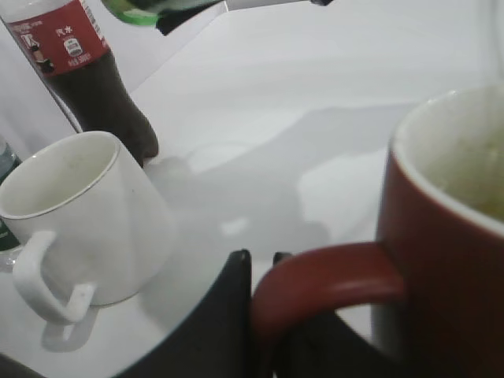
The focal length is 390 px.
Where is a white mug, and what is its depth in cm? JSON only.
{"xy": [83, 216], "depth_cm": 22.8}
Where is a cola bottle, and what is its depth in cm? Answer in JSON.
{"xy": [87, 75], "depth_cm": 32.8}
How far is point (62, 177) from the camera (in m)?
0.287
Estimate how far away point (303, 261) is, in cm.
7.6
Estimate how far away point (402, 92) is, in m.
0.371
